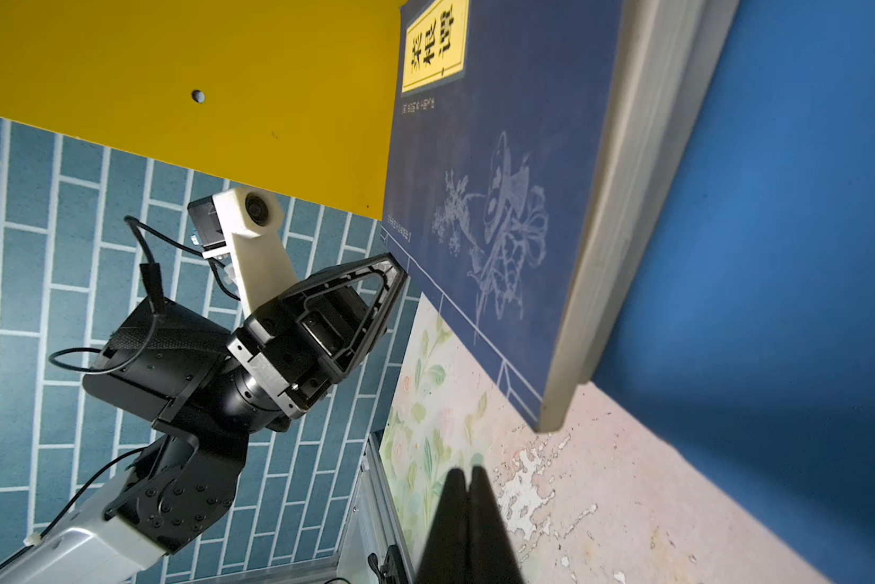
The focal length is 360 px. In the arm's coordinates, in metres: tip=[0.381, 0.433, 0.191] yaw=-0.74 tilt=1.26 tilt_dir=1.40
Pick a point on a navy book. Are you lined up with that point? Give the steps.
Navy book: at (512, 15)
Going straight down, the gripper lands at: (554, 483)
Gap right in the picture ~ 0.047 m (measured in the arm's xy plane; from this camera angle, the point appears left of the landing spot)
Gap up in the picture ~ 0.116 m
Picture right, in the arm's axes = (cos(yaw), sin(yaw)) = (cos(-0.74), sin(-0.74)) = (0.738, -0.674)
Picture up, in the arm's axes = (-sin(yaw), cos(yaw)) = (0.674, 0.738)
Move = gap right * picture right + gap up * picture up = 0.047 * (0.738, -0.674) + 0.116 * (0.674, 0.738) = (0.113, 0.054) m
New position = tip + move = (0.381, 0.433) + (0.113, 0.054) = (0.494, 0.487) m
Length of the move = sqrt(0.113**2 + 0.054**2) = 0.125 m
Lined up (within 0.02 m)? 0.125 >= 0.02, so no
